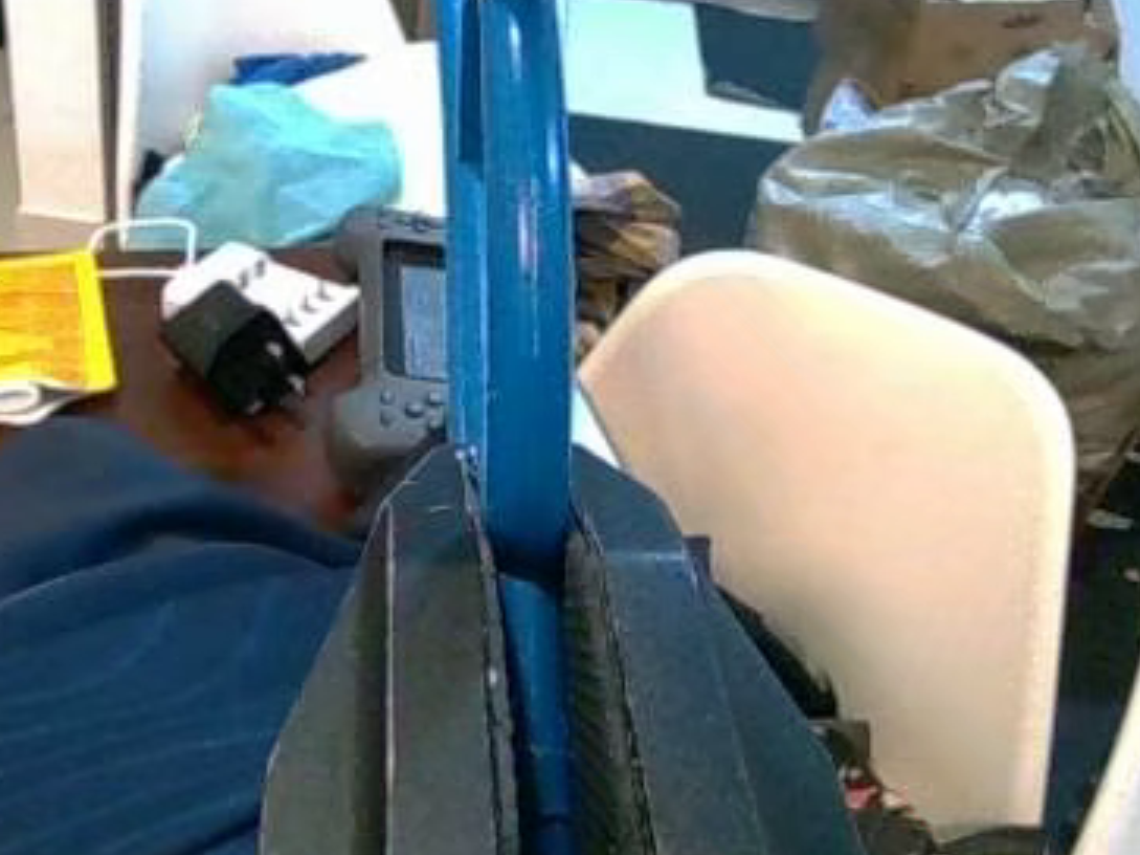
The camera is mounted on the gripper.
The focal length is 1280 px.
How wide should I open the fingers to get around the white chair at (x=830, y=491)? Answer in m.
Best guess: 0.265 meters.

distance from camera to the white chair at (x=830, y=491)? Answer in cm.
That's 64.8 centimeters.

